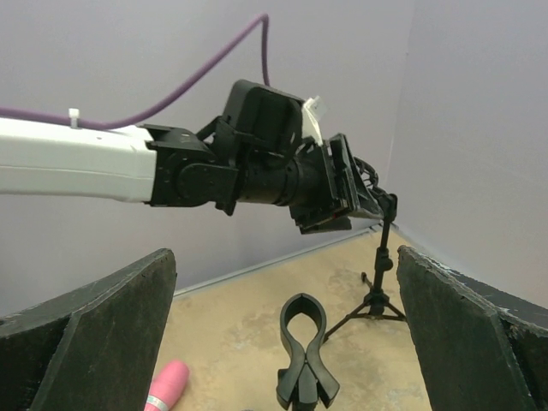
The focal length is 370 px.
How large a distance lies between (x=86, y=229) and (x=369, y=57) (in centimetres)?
61.7

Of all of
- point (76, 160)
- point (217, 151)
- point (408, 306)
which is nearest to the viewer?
point (408, 306)

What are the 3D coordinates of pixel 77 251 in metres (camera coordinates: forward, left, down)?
(0.665, 0.347, 0.081)

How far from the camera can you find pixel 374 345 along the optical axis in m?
0.605

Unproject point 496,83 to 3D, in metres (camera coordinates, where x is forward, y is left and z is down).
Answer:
(0.600, -0.368, -0.202)

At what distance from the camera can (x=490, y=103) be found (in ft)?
2.030

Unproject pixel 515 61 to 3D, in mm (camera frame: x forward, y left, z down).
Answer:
(563, -378, -225)

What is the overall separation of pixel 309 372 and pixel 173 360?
30.4cm

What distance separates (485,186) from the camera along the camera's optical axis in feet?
2.183

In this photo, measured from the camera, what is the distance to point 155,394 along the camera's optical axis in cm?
50.5

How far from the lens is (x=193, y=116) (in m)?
0.641

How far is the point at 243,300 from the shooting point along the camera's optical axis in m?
0.706

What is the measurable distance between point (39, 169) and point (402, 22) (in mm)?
700

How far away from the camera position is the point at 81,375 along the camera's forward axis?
84 millimetres

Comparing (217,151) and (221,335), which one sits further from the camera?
(221,335)

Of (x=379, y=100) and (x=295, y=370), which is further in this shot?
(x=379, y=100)

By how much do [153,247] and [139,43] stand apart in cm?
36.4

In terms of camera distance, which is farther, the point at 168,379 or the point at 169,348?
the point at 169,348

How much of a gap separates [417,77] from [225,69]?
1.294ft

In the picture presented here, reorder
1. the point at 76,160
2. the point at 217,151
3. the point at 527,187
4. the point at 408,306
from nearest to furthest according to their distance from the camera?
the point at 408,306 → the point at 76,160 → the point at 217,151 → the point at 527,187

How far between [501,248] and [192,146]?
23.88 inches

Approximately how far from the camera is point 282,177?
38.5 cm

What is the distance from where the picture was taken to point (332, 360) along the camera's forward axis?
1.919 ft
